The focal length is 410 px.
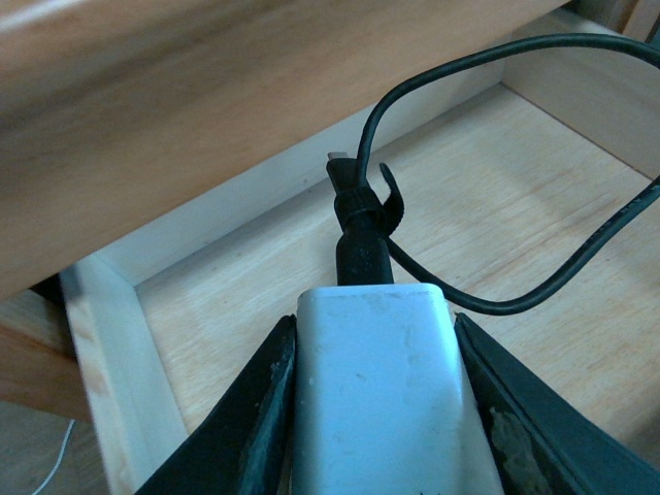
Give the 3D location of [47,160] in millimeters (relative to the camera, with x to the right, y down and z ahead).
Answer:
(-94, -31, 136)

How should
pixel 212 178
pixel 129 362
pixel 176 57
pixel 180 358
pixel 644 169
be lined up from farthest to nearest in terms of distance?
pixel 644 169, pixel 180 358, pixel 129 362, pixel 212 178, pixel 176 57

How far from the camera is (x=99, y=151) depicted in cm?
14.4

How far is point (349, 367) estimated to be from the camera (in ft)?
0.27

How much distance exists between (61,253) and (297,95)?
117mm

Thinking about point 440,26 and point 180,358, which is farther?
point 180,358

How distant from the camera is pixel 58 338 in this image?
0.675ft

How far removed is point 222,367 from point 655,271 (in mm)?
284

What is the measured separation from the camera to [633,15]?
25.7 cm

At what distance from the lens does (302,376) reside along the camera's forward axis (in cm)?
8.2

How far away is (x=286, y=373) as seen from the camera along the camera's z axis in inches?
3.16

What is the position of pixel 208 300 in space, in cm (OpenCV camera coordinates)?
(-8.4, 3.3, 28.5)

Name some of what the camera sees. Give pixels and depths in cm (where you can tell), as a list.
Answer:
- black cable (438, 71)
- charger (376, 413): 7.6 cm

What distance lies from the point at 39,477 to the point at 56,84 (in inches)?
25.12

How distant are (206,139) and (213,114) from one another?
11mm

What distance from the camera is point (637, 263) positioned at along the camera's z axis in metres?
0.27

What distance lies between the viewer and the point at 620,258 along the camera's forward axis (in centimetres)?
27.0

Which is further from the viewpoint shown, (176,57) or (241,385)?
(176,57)
